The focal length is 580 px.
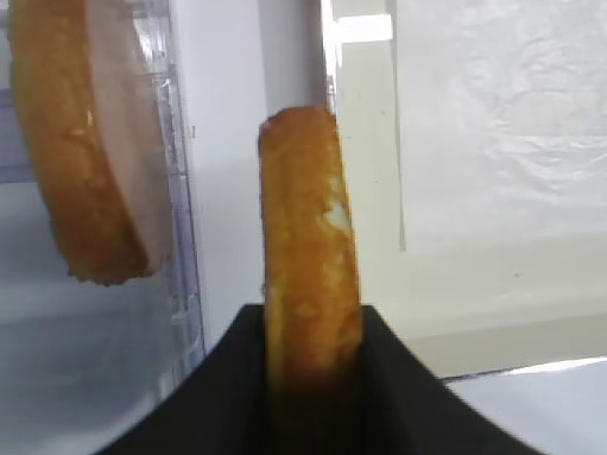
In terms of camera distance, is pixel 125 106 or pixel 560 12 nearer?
pixel 125 106

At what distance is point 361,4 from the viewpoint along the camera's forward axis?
230 mm

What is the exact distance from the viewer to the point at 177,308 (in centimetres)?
24.3

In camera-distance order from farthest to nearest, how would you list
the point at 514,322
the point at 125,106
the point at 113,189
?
the point at 514,322 > the point at 125,106 > the point at 113,189

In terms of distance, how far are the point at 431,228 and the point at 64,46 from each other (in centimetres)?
16.9

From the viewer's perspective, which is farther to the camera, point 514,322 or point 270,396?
point 514,322

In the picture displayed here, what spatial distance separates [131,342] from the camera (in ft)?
0.794

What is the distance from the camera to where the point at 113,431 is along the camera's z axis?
247mm

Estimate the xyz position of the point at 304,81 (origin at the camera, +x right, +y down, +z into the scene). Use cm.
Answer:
(0.0, -5.9, 23.4)

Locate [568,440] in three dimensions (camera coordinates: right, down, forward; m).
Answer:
(0.125, 0.101, 0.280)

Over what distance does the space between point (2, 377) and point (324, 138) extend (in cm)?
19.3

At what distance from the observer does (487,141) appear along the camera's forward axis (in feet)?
0.815

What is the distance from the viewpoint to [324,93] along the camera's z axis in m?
0.236

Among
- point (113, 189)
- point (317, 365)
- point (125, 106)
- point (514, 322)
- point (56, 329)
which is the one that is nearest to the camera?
point (317, 365)

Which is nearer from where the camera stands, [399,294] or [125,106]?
[125,106]

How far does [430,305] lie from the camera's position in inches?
10.13

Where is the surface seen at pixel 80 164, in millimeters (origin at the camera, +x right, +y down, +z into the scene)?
(-50, -14, 130)

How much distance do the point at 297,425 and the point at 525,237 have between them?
19.1 cm

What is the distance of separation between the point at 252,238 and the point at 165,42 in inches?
3.31

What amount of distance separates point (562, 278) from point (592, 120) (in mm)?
71

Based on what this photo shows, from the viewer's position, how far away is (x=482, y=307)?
0.261 m

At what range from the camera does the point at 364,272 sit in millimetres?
250

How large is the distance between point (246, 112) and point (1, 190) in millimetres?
98
